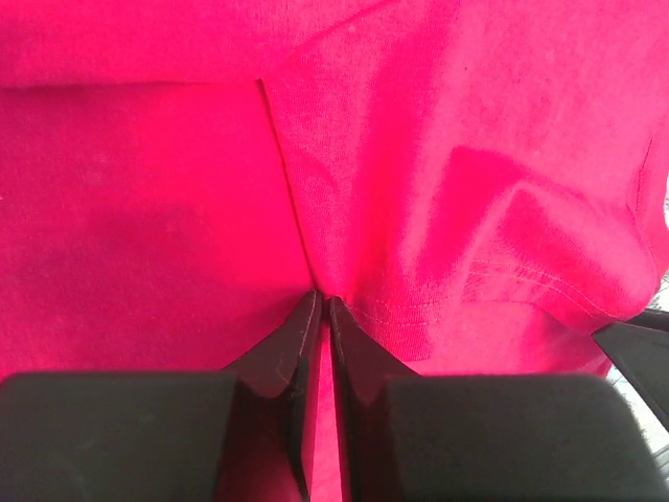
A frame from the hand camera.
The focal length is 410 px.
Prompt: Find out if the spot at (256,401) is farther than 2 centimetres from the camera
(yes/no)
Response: yes

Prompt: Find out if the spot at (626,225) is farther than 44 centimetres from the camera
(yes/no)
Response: no

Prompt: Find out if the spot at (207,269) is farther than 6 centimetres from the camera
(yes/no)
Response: yes

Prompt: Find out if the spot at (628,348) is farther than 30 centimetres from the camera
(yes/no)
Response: no

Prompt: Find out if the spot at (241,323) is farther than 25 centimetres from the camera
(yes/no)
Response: no

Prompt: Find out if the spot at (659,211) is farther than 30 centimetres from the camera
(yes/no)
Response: no

